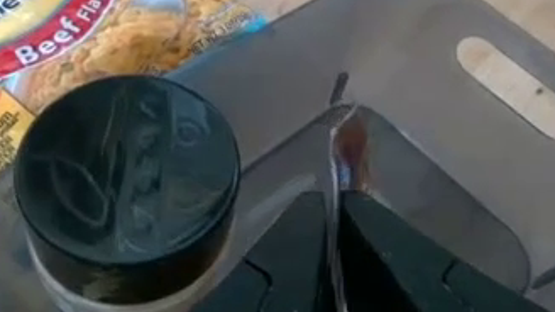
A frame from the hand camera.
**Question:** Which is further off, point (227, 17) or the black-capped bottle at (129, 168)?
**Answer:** point (227, 17)

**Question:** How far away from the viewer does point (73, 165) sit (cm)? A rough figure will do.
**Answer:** 10cm

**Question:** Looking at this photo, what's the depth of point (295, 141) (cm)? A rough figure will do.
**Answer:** 26cm

